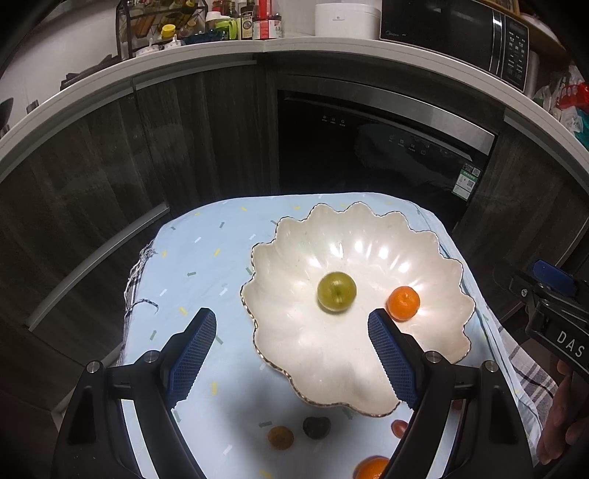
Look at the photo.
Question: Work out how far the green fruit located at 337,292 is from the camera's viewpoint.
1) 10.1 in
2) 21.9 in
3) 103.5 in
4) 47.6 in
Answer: 1)

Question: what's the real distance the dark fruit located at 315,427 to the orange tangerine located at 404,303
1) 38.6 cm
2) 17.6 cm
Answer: 2)

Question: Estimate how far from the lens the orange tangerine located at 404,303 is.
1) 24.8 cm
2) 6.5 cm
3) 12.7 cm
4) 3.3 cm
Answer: 1)

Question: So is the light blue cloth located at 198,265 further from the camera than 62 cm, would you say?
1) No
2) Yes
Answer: 1)

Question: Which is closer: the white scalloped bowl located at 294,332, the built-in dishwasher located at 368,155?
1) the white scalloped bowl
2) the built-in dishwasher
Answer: 1)

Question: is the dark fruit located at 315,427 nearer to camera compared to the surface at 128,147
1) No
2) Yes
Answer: 2)

